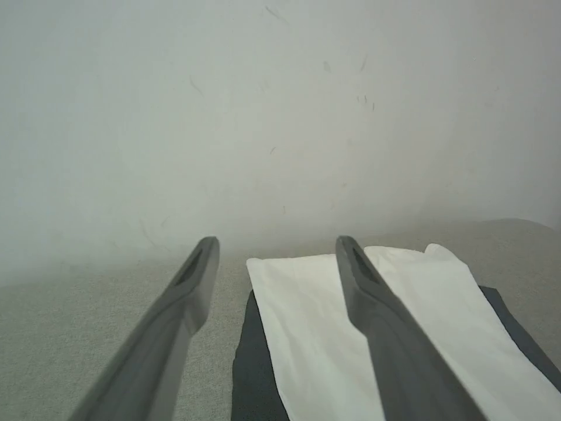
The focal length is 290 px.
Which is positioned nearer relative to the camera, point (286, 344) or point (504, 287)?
point (286, 344)

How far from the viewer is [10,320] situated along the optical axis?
0.341 meters

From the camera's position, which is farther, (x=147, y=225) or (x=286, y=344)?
(x=147, y=225)

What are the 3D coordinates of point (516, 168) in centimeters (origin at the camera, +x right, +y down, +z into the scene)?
(58.2, -10.3, 68.1)

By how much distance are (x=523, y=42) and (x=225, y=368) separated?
2.364 ft

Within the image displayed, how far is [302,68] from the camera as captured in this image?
430 mm

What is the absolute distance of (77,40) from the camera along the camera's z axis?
1.128ft

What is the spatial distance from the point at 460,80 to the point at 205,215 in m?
0.530

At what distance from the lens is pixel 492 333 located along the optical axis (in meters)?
0.309

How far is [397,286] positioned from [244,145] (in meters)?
0.311

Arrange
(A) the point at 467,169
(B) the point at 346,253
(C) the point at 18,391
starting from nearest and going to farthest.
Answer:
(B) the point at 346,253 → (C) the point at 18,391 → (A) the point at 467,169

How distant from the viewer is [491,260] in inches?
17.18

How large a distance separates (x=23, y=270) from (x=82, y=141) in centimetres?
27.0

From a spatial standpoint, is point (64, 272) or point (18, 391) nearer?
point (18, 391)

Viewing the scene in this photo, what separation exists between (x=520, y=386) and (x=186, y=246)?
0.512 m

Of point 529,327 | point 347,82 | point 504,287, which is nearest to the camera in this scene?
point 529,327

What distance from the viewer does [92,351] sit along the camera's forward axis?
0.304 metres

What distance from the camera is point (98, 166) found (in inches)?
17.05

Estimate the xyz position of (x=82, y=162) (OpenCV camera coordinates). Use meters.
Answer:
(-0.293, -0.071, 0.423)

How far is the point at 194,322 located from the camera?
0.082m

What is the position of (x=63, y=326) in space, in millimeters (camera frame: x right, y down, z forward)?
(-250, 134, 332)

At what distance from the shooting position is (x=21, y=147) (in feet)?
1.284

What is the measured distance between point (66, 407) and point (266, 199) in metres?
0.384
